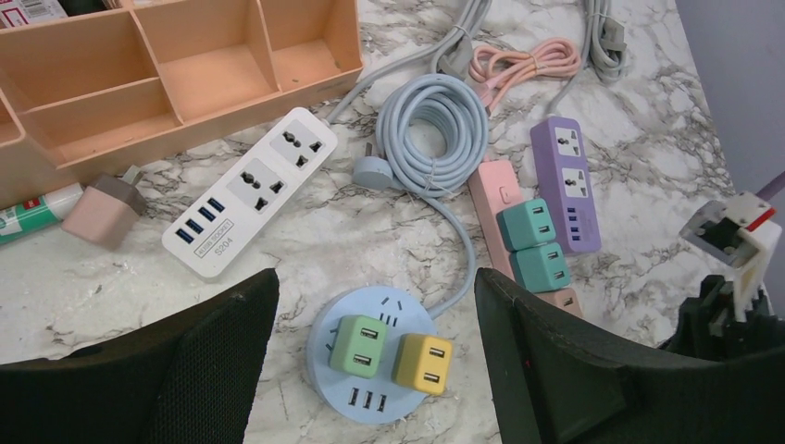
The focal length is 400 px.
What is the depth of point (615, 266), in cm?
48.5
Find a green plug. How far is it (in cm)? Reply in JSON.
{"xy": [358, 347], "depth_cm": 27.0}
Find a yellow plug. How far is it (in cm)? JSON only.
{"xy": [420, 370], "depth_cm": 28.5}
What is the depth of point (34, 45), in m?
0.238
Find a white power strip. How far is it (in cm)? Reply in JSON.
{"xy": [227, 216], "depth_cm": 29.9}
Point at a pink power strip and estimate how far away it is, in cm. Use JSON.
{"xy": [494, 189], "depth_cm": 40.4}
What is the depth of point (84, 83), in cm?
28.4
